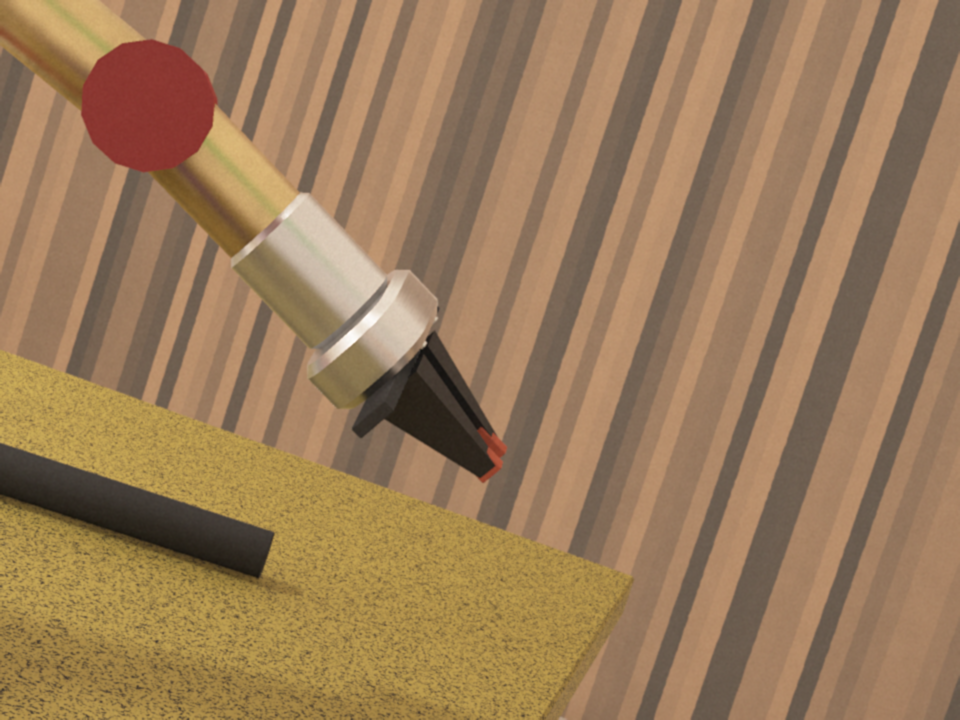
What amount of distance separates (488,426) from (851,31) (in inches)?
101.01

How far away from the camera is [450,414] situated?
2.664 ft

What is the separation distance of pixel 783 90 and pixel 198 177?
8.594 feet

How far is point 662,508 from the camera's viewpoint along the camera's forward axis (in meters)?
3.343

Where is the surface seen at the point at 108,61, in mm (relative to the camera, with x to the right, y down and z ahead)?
(-153, -123, 770)

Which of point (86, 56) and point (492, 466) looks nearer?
point (86, 56)

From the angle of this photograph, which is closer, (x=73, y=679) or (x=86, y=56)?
(x=73, y=679)

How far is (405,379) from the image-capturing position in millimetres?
797

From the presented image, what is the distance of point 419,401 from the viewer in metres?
0.808

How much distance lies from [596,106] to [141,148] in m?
2.690

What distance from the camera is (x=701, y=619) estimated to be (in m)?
3.310

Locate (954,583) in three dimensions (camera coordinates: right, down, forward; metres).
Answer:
(0.804, 0.379, 3.158)

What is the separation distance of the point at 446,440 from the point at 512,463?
2634 mm

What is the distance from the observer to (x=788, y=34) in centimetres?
329.5

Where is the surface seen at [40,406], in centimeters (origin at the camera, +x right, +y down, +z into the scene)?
(-29.1, 3.1, 123.4)

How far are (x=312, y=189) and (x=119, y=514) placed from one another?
8.885 ft

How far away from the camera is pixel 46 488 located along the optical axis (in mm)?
940

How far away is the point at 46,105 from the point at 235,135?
3.169 m

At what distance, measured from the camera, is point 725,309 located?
3316 mm

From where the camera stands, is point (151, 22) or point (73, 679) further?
point (151, 22)

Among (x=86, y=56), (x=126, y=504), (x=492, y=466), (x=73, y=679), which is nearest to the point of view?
(x=73, y=679)

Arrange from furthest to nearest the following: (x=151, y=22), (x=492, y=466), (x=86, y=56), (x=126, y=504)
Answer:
1. (x=151, y=22)
2. (x=126, y=504)
3. (x=492, y=466)
4. (x=86, y=56)

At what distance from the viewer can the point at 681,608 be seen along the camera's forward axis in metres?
3.324
